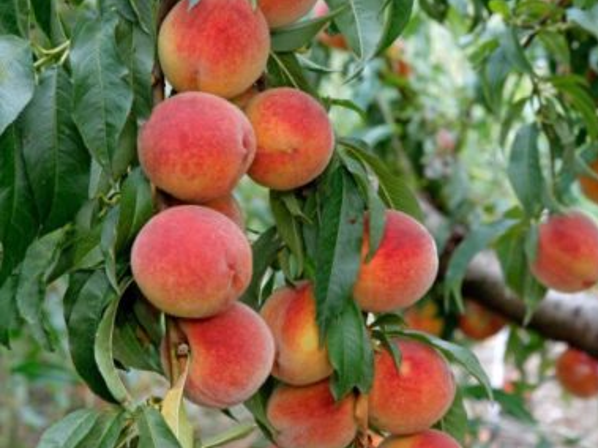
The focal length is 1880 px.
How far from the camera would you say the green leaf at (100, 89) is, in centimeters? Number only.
108.8
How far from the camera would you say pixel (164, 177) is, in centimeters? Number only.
111.2
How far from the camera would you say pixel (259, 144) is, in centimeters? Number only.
115.9
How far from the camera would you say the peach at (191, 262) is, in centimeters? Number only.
108.5
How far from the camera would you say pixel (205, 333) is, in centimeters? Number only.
113.9
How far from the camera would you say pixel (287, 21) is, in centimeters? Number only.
121.1
